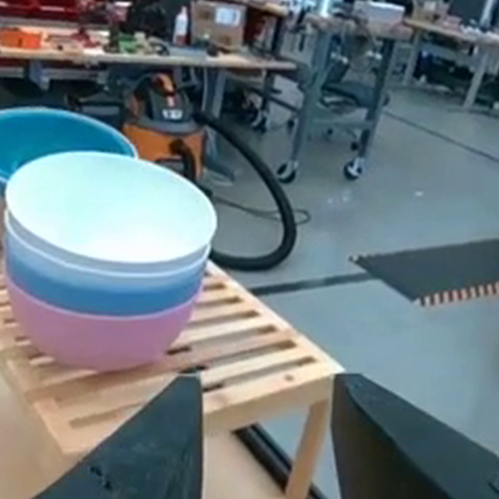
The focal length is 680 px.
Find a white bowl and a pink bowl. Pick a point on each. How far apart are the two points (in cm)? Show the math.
White bowl: pixel (115, 209), depth ≈ 48.2 cm
Pink bowl: pixel (101, 343), depth ≈ 47.1 cm
Offset in the image plane ≈ 9.5 cm
Depth offset = 48.2 - 47.1 = 1.1 cm
Total distance = sqrt(offset in the image plane^2 + depth offset^2) = sqrt(9.5^2 + 1.1^2) = 9.6 cm
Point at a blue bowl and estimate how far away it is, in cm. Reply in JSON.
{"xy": [21, 134], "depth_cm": 68.6}
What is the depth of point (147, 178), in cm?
52.5
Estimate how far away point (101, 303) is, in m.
0.45
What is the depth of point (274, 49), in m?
3.89
